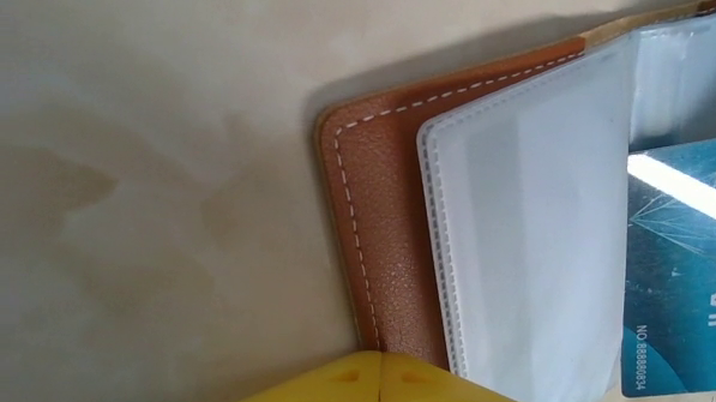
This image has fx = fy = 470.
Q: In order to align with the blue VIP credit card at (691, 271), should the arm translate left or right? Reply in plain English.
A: Confirmed: right.
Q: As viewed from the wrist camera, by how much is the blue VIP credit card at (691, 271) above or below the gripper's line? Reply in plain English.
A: Target offset 0.3 cm up.
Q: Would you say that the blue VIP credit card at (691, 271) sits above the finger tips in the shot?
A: Yes.
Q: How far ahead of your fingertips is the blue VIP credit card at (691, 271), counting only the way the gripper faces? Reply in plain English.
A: About 3.2 cm, forward only.
